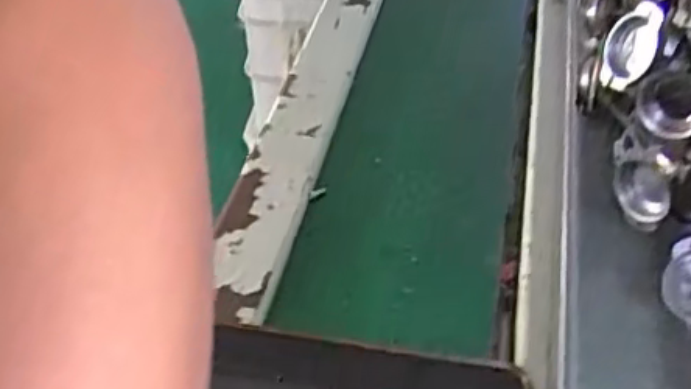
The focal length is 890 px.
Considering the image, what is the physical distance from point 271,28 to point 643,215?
81.5 cm

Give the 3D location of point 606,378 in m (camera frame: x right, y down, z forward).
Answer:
(0.096, 0.068, 0.330)

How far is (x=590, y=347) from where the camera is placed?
0.345m

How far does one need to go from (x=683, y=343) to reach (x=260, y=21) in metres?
0.848

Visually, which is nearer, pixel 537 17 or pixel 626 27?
pixel 626 27

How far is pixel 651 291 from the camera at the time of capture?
14.09 inches

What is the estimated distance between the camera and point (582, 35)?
504 mm

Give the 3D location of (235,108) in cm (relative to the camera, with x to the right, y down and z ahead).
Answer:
(-15.7, -12.4, 127.2)

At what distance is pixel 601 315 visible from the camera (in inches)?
14.05

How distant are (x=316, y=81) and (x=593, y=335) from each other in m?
0.269

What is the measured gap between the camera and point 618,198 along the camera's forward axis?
1.282ft

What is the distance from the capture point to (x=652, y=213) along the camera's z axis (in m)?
0.382

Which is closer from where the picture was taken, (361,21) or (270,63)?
(361,21)

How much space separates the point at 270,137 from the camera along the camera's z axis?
50.5 cm

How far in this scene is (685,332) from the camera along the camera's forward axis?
0.345 meters

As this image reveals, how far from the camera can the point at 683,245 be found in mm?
350

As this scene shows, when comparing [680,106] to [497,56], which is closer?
[680,106]

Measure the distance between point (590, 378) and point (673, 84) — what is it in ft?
0.403

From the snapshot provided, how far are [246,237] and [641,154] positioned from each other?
0.184m

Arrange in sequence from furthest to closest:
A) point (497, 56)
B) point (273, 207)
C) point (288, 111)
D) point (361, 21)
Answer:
point (497, 56)
point (361, 21)
point (288, 111)
point (273, 207)

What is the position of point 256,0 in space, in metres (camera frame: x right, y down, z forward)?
(-0.109, -0.236, 1.081)

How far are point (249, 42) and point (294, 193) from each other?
718mm

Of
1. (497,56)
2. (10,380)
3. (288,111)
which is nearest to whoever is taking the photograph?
(10,380)
